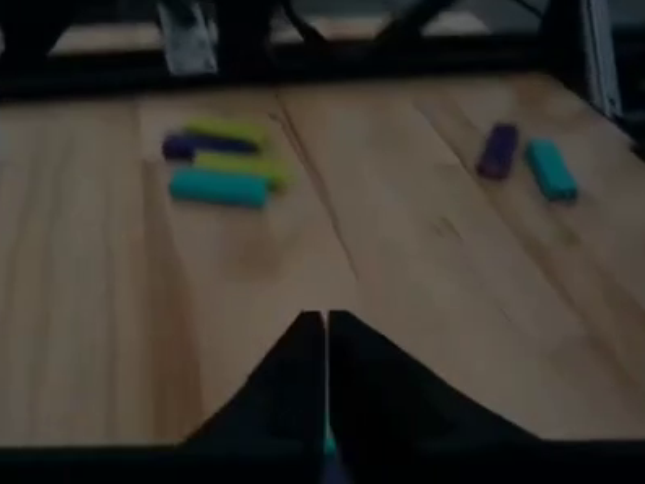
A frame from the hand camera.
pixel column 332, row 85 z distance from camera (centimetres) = 57.2
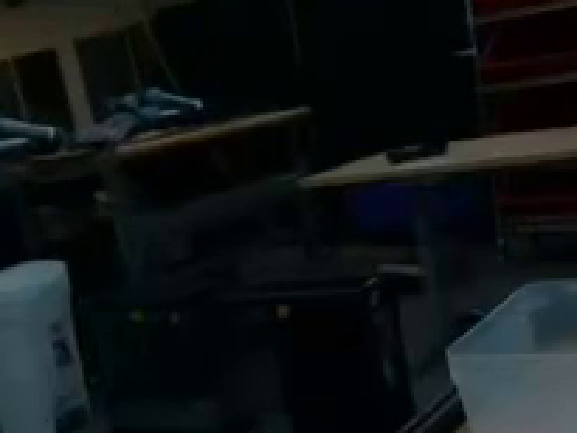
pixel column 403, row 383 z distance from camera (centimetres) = 264.2
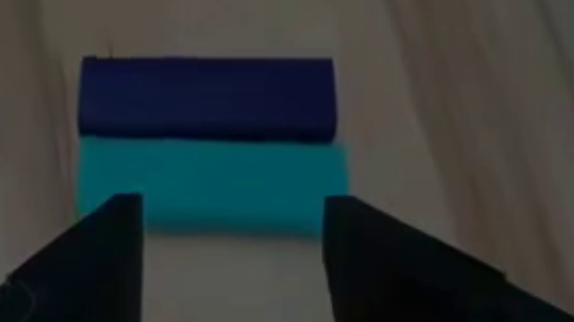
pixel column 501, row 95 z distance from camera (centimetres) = 22.8
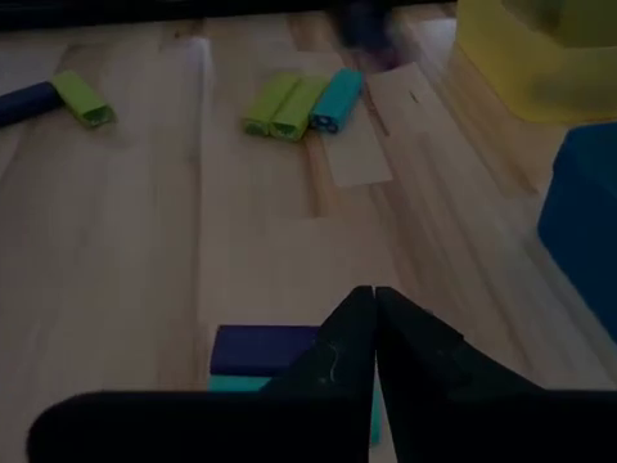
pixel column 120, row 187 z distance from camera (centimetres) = 29.9
